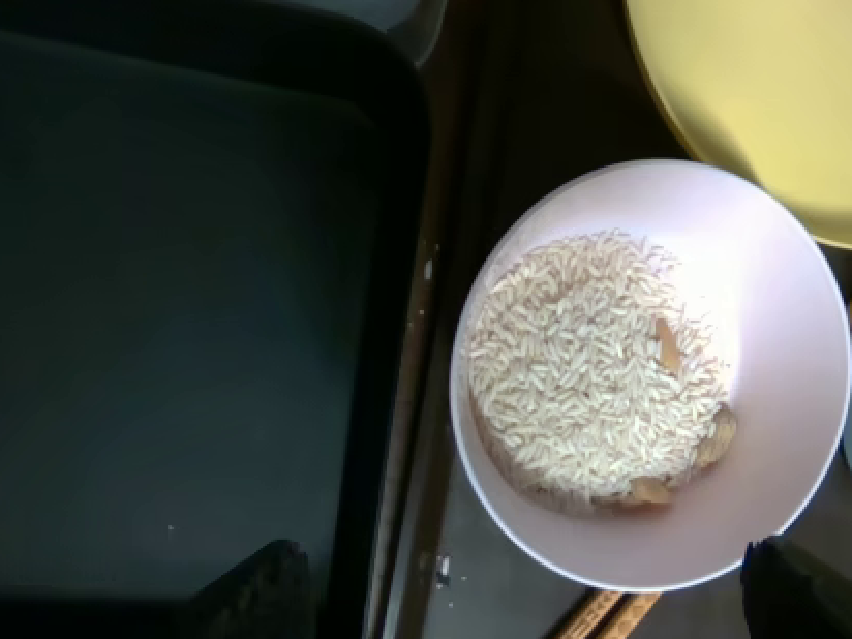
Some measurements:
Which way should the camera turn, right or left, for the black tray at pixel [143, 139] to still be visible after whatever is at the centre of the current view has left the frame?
left

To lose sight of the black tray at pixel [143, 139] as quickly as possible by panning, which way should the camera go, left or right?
right

